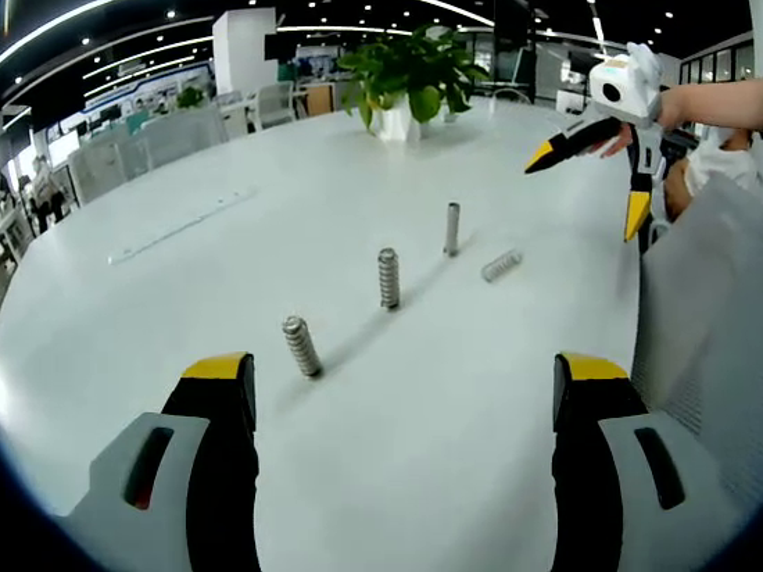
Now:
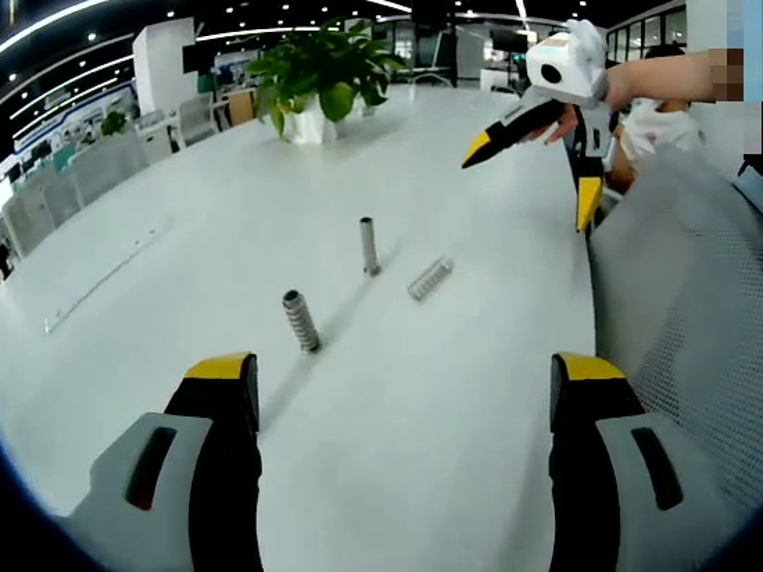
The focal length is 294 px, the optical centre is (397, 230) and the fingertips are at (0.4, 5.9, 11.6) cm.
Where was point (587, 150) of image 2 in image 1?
[639, 167]
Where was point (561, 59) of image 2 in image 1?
[621, 79]
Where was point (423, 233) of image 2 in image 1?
[497, 228]
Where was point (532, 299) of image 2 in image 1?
[585, 297]
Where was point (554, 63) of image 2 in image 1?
[614, 83]
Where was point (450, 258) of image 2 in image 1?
[520, 252]
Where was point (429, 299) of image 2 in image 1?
[498, 283]
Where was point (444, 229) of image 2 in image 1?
[516, 227]
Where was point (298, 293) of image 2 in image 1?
[394, 252]
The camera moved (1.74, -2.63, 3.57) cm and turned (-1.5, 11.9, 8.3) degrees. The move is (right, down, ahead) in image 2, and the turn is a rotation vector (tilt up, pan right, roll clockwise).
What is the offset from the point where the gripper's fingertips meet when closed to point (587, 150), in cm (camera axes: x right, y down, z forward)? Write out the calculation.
In image 1: (639, 167)
Lens distortion: too large to triangulate
Estimated depth: about 22.0 cm
Right of the camera: about 17.3 cm
Down from the camera: about -7.3 cm
Offset = (right, down, depth) - fingertips = (17.3, -7.3, 22.0) - (0.4, 5.9, 11.6) = (16.9, -13.2, 10.4) cm
Between the fingers? no
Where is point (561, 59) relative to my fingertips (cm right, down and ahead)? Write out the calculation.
In image 1: (621, 79)
Lens distortion: too large to triangulate
Estimated depth: about 20.0 cm
Right of the camera: about 14.6 cm
Down from the camera: about -15.4 cm
Offset = (right, down, depth) - fingertips = (14.6, -15.4, 20.0) - (0.4, 5.9, 11.6) = (14.2, -21.3, 8.4) cm
Between the fingers? no
